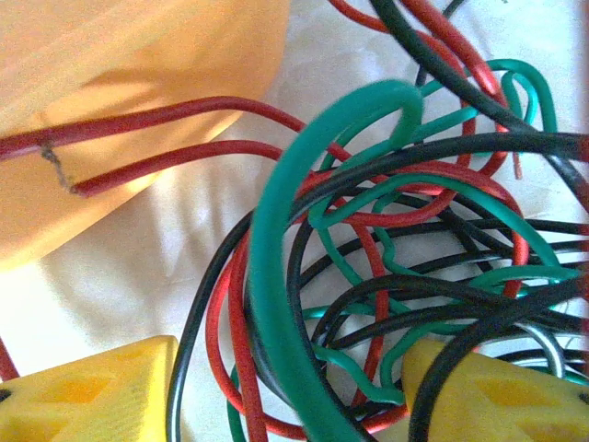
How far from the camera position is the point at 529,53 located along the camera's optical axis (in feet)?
0.445

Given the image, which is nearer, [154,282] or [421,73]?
[154,282]

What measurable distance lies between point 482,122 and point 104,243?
13.2cm

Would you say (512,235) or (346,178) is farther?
(512,235)

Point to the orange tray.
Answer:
[121, 83]

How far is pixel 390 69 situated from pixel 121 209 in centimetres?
10.6

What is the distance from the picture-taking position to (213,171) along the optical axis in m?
0.119

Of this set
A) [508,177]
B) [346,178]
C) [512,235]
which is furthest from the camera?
[508,177]

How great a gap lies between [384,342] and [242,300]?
43mm

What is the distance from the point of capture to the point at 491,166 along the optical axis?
9.8 cm

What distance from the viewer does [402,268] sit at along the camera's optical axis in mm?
104

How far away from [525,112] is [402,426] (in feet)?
0.366

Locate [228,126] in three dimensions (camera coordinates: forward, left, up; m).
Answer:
(0.124, 0.020, 0.033)

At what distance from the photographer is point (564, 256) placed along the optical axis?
111 millimetres

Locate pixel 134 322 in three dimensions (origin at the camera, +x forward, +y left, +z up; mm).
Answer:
(105, 45, -29)

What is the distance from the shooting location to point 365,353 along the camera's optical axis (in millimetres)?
100

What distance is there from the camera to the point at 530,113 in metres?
0.122

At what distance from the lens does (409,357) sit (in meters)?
0.087
